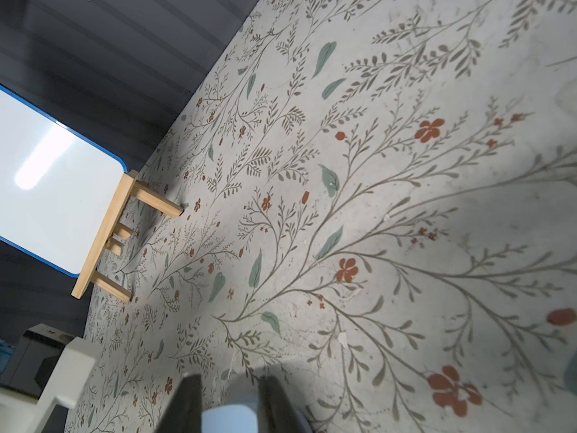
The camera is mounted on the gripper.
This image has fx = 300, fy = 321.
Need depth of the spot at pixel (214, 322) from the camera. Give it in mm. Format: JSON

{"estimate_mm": 290}

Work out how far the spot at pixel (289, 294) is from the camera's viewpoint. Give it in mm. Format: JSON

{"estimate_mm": 235}

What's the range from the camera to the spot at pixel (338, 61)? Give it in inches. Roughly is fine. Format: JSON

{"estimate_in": 11}

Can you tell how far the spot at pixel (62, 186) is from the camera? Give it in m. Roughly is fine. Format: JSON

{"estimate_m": 0.37}

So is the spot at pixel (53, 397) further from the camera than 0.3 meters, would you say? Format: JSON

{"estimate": false}

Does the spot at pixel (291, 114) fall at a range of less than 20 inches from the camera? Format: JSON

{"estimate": true}

